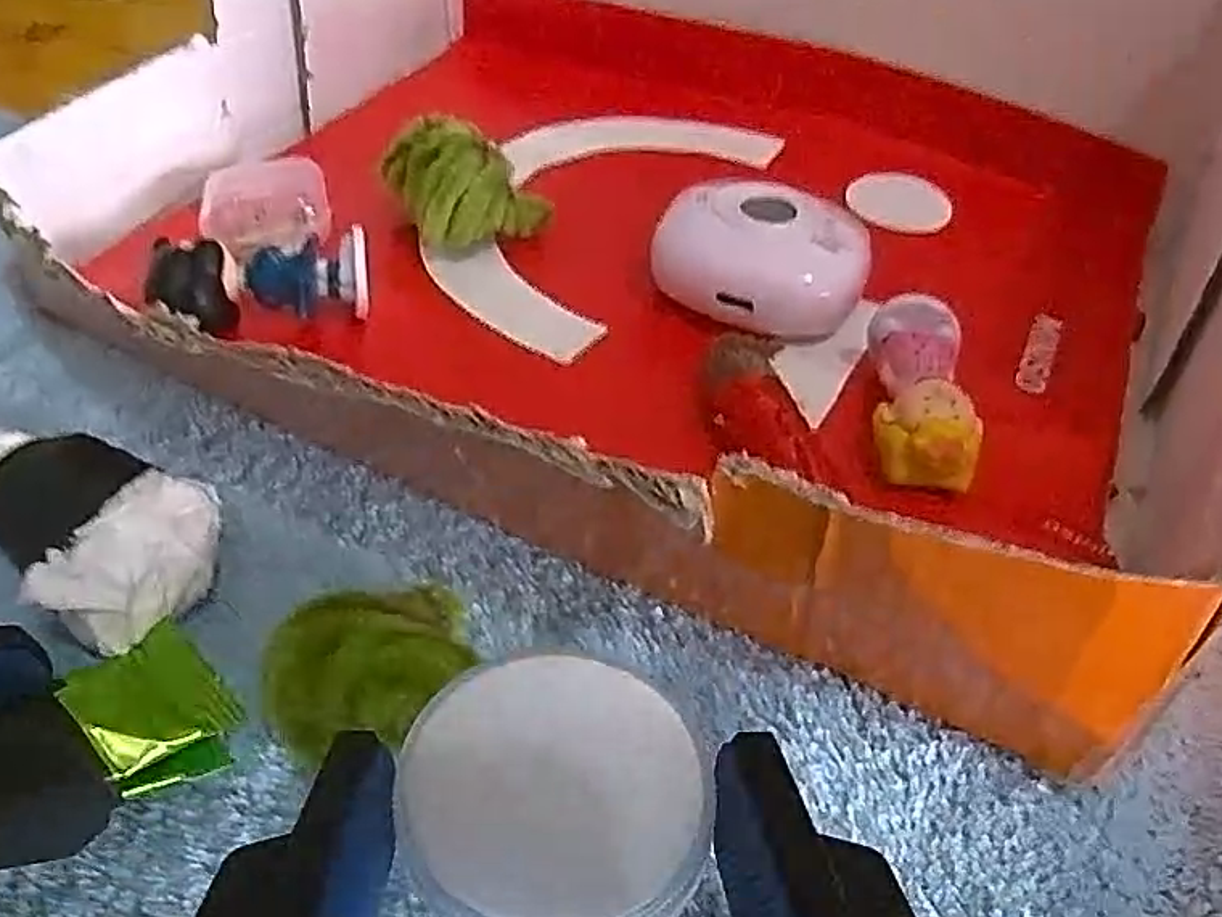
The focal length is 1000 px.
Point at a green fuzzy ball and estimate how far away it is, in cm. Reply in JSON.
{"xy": [457, 184], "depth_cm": 22.9}
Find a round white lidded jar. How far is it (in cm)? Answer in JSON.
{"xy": [550, 808], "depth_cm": 10.9}
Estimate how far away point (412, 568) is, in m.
0.18
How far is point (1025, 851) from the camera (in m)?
0.14
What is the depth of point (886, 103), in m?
0.28
